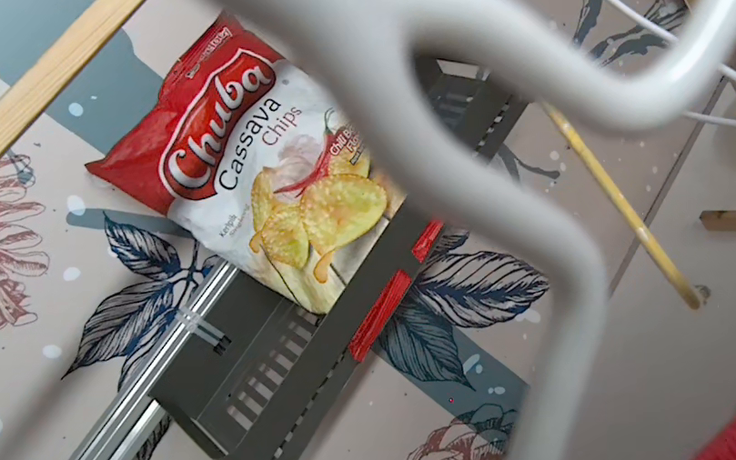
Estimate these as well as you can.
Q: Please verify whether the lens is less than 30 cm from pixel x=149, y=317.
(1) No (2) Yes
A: 1
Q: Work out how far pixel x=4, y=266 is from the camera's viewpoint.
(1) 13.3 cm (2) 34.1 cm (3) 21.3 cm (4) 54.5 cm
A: 4
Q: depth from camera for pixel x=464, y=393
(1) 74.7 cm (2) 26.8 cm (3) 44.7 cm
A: 1
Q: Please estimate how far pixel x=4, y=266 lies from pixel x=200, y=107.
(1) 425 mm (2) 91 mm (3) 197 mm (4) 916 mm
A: 3
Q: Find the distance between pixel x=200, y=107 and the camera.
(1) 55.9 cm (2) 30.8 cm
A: 1
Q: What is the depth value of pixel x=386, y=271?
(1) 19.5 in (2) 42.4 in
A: 1
